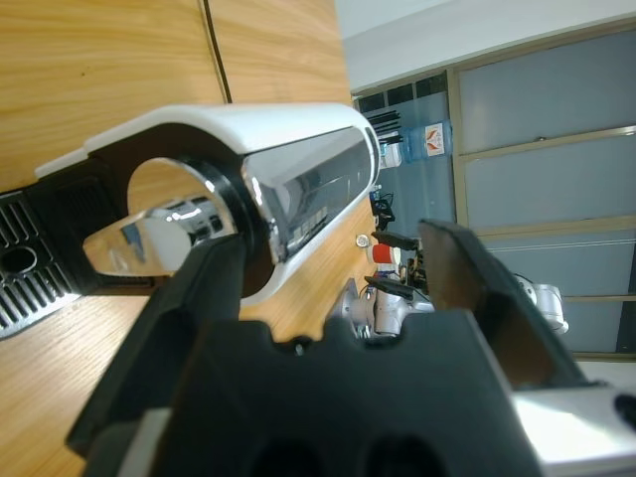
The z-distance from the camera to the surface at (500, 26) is 180 cm.
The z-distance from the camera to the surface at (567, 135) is 207 cm.
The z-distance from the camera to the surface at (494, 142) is 224 cm.
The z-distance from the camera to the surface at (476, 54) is 191 cm.
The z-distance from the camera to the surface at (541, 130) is 211 cm.
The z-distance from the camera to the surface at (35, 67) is 22 cm.
